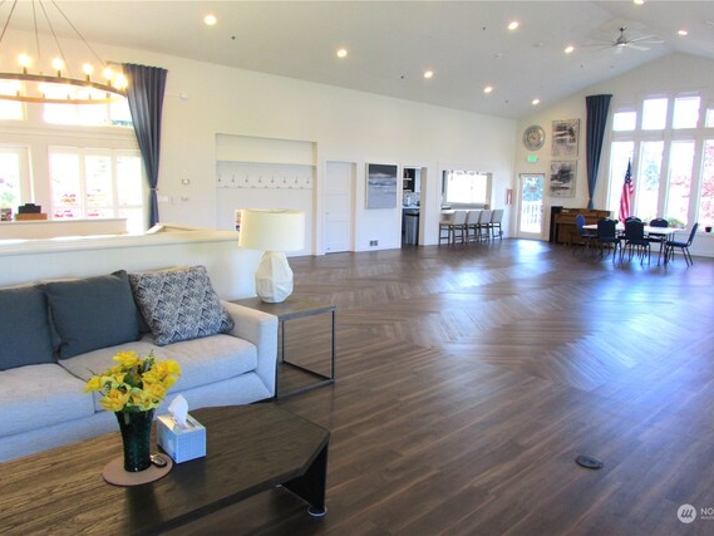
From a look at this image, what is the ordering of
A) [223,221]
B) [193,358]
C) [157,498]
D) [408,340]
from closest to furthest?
1. [157,498]
2. [193,358]
3. [408,340]
4. [223,221]

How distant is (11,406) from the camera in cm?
259

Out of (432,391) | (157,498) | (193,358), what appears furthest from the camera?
(432,391)

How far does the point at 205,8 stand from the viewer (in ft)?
24.1

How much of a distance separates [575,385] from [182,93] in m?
7.56

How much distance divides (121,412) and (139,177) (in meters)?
7.53

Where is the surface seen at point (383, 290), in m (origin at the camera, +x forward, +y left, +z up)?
(7.72, -0.38, -0.32)

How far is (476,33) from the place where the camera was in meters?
9.45

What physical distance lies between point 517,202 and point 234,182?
928 cm

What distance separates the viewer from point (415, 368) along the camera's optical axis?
4.46 metres

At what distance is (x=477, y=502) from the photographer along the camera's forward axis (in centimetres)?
256

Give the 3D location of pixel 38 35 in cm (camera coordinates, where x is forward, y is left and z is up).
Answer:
(740, 429, 313)

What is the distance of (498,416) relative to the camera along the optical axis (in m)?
3.55

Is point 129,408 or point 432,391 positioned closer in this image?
point 129,408

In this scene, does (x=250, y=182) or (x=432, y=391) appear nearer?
(x=432, y=391)

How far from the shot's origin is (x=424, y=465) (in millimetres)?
2911

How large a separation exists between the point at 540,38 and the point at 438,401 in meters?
8.73

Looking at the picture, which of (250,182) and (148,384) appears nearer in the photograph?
(148,384)

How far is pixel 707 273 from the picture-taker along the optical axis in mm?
9866

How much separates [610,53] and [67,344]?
12.4 m

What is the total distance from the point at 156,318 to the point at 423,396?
6.21 ft

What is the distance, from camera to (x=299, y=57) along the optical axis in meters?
9.34

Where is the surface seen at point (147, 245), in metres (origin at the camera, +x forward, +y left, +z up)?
(3.96, 1.52, 0.16)
